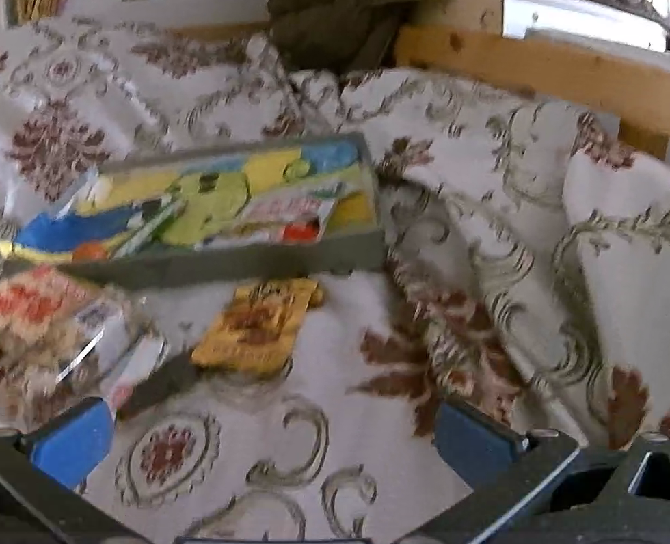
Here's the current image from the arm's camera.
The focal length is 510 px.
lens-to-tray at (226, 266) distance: 402 mm
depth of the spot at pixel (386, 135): 594 mm
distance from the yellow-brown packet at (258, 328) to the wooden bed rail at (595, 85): 381 mm
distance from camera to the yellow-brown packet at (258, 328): 343 mm
